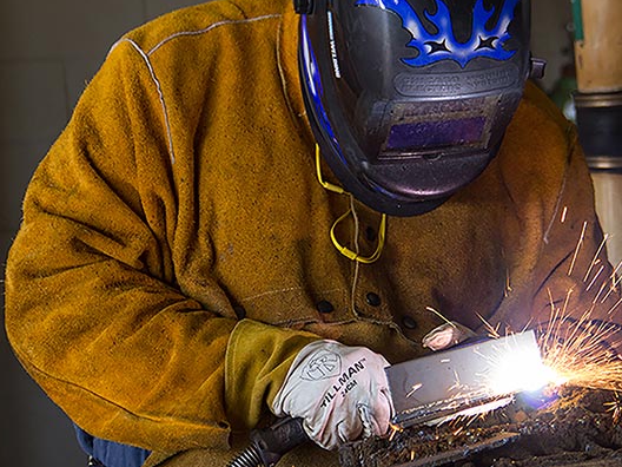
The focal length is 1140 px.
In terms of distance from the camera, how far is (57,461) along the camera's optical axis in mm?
3505

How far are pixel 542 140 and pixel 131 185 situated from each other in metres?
0.83

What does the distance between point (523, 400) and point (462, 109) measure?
465mm

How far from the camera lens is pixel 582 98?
120 inches

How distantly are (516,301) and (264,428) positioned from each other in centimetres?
61

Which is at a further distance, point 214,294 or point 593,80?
point 593,80

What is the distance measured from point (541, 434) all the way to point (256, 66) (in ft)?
2.75

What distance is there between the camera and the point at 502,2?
1747 mm

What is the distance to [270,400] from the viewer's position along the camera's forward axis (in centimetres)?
177

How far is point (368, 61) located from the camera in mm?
1738

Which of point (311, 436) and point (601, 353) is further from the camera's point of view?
point (601, 353)

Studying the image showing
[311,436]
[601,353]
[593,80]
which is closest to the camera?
[311,436]

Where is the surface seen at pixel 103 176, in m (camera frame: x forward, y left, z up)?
(1.91, 0.35, 0.10)

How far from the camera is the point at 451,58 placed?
1.71 m

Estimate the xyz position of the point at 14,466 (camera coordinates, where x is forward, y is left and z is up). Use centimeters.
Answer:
(348, 89, -70)

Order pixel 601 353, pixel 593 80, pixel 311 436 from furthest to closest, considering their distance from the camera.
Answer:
pixel 593 80 → pixel 601 353 → pixel 311 436

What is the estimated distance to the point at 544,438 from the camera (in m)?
1.63

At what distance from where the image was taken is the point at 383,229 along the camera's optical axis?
2.06 meters

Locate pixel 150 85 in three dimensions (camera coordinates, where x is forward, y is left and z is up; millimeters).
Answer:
(1947, 273, 251)

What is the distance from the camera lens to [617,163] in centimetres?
298

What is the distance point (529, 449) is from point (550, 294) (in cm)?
62

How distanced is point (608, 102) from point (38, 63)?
5.47 feet
